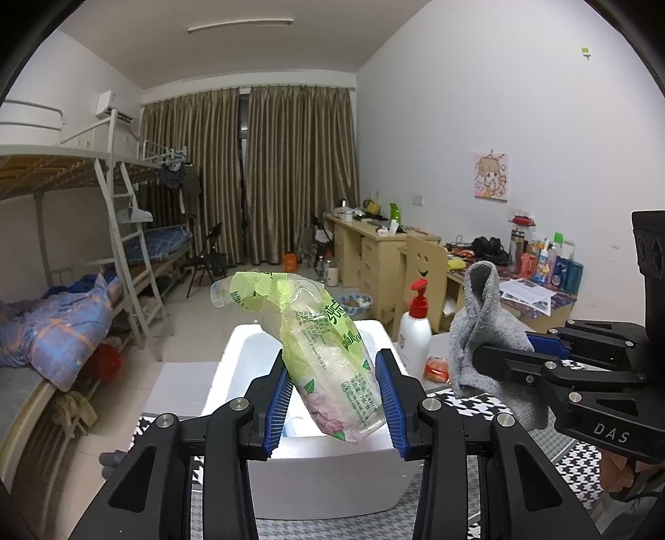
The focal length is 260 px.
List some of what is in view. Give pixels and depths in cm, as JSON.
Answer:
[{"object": "tissue pack", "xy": [328, 357], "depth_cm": 10.0}, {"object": "white box", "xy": [374, 461], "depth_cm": 14.6}]

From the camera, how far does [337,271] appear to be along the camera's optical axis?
113.99 inches

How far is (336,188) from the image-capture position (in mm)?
3604

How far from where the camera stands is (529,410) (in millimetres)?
96

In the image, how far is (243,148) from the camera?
3.19 meters

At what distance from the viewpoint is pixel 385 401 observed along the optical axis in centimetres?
9.3

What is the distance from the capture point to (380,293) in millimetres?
1920

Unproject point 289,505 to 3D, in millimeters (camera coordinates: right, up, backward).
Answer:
(-42, -199, -170)

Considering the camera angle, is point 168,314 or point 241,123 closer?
point 168,314

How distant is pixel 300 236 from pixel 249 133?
67.55 inches

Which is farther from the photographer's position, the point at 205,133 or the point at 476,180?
the point at 205,133

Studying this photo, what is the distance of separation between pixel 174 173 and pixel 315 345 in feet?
9.67

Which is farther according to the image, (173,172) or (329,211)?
(329,211)

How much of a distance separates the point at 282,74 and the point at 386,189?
95.37 inches

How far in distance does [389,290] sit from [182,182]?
2.74 m

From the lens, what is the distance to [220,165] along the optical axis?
9.990 feet

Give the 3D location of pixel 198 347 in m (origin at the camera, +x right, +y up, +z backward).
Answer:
(-1.039, -0.446, -1.720)

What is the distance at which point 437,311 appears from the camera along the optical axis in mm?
1152
